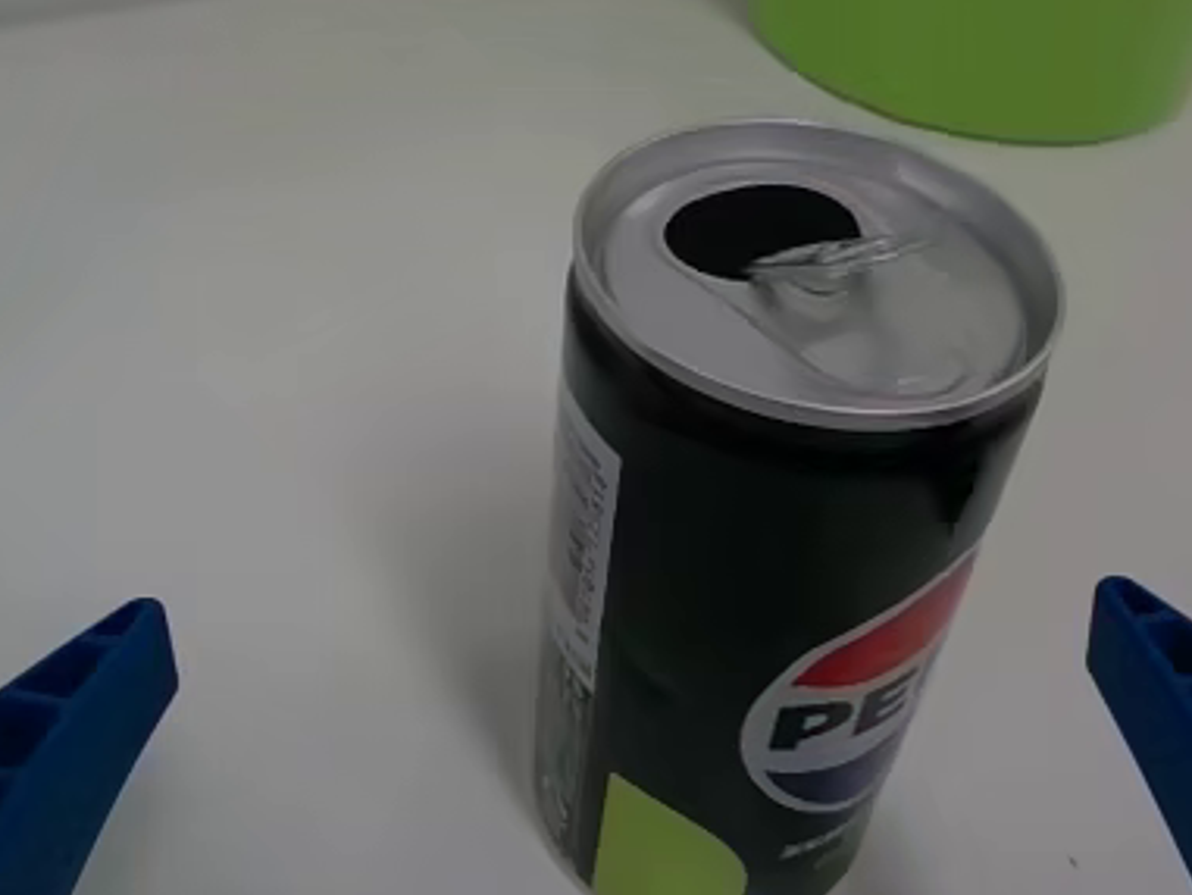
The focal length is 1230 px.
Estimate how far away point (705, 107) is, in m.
0.359
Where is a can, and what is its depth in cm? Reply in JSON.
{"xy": [786, 420], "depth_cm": 11.5}
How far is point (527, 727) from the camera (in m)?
0.198
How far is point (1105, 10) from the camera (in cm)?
33.9
